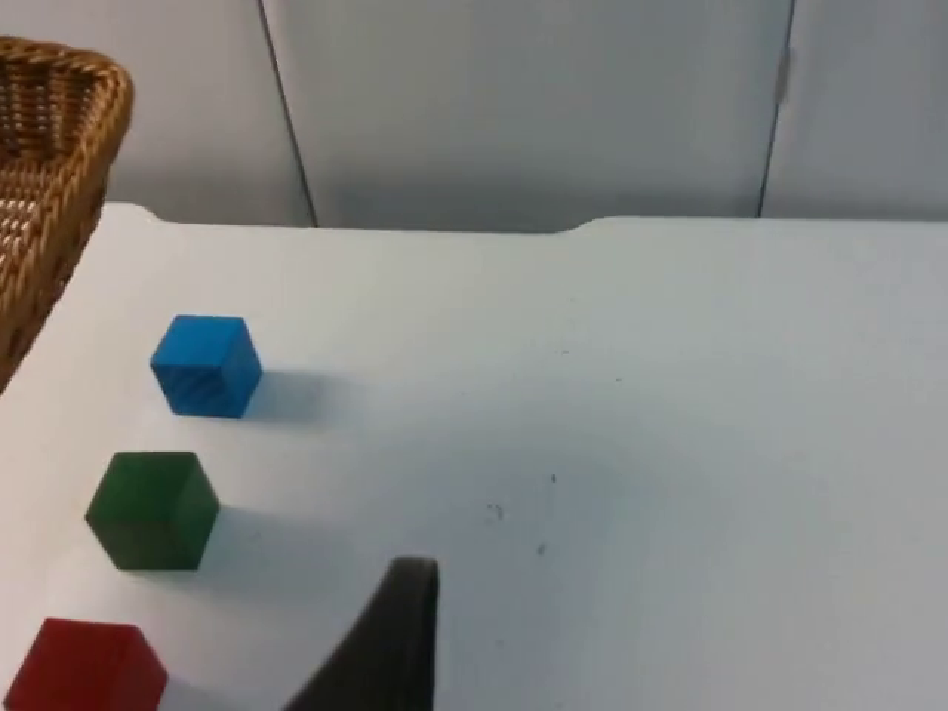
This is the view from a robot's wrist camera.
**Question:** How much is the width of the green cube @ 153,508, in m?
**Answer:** about 0.076 m

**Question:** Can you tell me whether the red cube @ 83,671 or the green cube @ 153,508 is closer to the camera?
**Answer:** the red cube

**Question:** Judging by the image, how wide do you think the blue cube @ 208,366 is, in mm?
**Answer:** about 77 mm

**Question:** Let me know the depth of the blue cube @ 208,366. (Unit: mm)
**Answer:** about 592 mm

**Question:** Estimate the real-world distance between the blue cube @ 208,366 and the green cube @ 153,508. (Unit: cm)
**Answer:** about 11.9 cm

